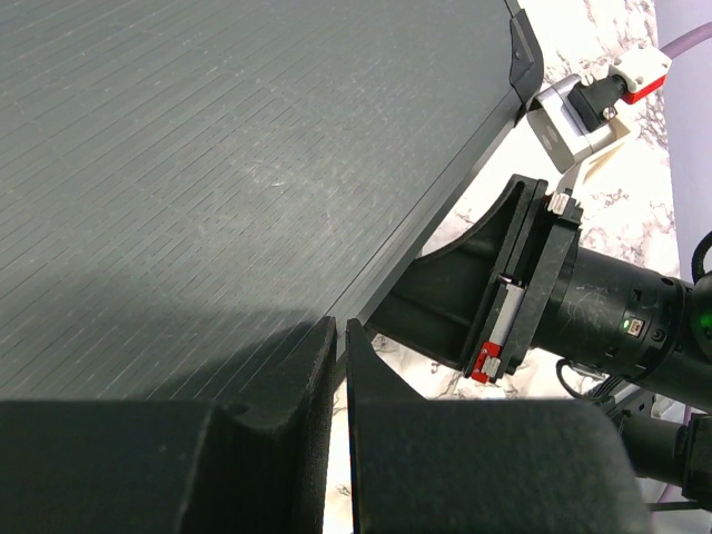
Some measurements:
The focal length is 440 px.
> Which sits in front relative to the camera, pixel <606, 219> or pixel <371, 263>?
Pixel <371, 263>.
> Which lies at the greater depth: pixel <601, 290> or pixel <37, 213>?
Pixel <601, 290>.
> Give the 3D distance separating pixel <601, 112> and pixel <37, 213>.
0.221m.
> Work out how far pixel <601, 112> is from the camera's viewpoint.
0.200m.
> farther from camera: pixel <373, 288> than pixel <594, 117>? Reply YES or NO.
NO.
> Find the real distance, not the image one, between pixel <373, 288> and pixel <371, 263>.
0.010m.
